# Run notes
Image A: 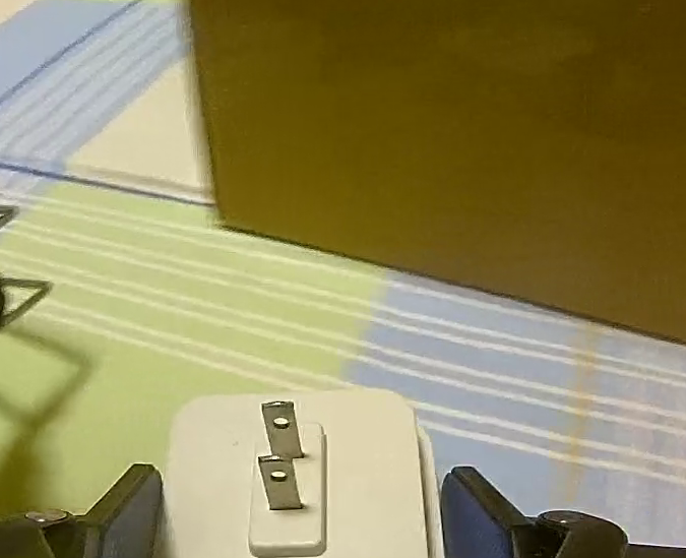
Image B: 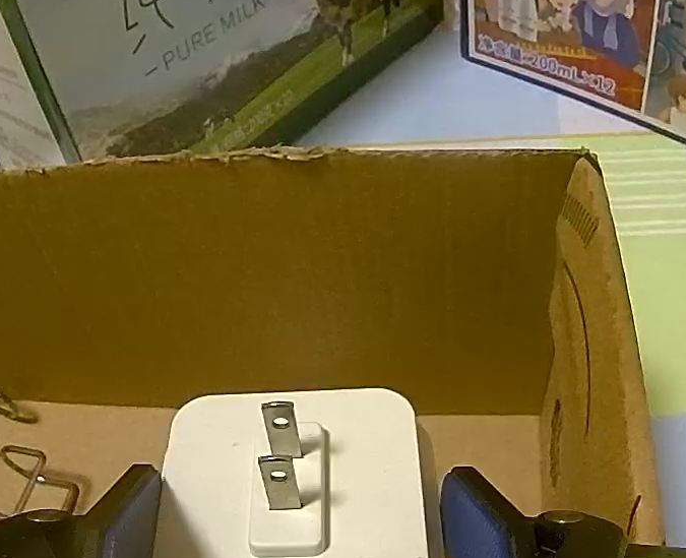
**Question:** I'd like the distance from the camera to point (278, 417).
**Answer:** About 13.6 centimeters

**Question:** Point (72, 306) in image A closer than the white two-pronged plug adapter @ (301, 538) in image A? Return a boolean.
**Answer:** False

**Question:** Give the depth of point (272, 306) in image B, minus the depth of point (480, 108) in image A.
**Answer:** 3.7 centimeters

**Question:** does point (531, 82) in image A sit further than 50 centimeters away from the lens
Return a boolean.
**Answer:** False

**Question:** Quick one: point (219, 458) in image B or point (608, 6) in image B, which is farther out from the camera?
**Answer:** Point (608, 6) in image B

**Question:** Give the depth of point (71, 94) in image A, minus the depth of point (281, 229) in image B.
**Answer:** 13.9 centimeters

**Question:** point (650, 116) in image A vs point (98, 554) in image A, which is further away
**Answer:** Point (650, 116) in image A

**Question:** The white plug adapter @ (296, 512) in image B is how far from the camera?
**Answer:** About 12.6 centimeters

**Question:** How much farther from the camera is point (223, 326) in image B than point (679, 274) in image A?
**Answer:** 3.8 centimeters

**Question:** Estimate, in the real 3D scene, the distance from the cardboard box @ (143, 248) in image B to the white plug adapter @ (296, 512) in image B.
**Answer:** About 12.2 centimeters

